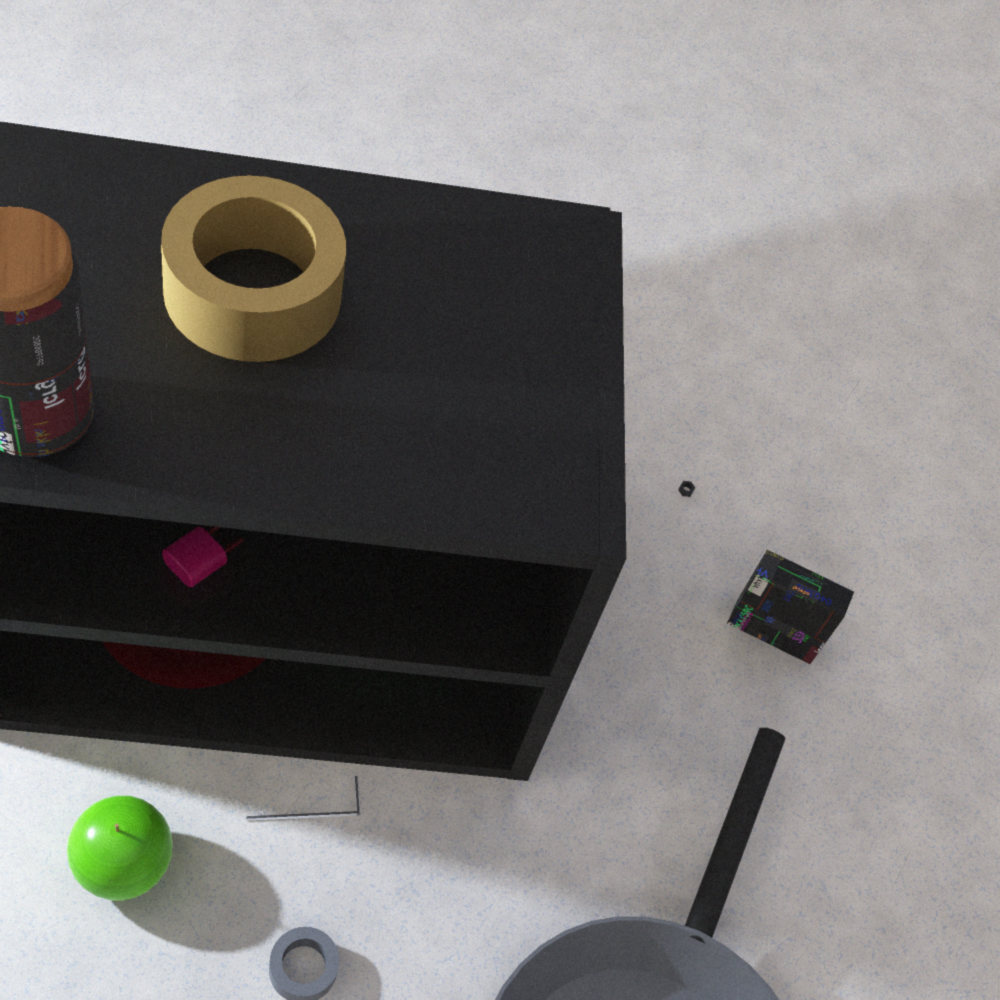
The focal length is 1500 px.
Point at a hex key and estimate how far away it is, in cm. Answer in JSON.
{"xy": [316, 814], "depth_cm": 114.2}
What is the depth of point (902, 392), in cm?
147.5
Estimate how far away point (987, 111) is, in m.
1.734
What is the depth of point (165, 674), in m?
1.156
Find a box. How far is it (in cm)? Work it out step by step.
Pixel: (790, 607)
Opposite edges: (746, 586), (835, 629)
Size in the image = sqrt((835 - 746)^2 + (629 - 586)^2) = 99 px
True size ≈ 8.0 cm
Distance = focal length * true size / size in the image = 1500 * 8.0 / 99 = 121.2 cm
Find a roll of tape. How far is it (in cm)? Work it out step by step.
Pixel: (252, 226)
Opposite edges: (253, 176), (253, 361)
Size in the image = 361 - 176 = 185 px
True size ≈ 12.3 cm
Distance = focal length * true size / size in the image = 1500 * 12.3 / 185 = 99.7 cm
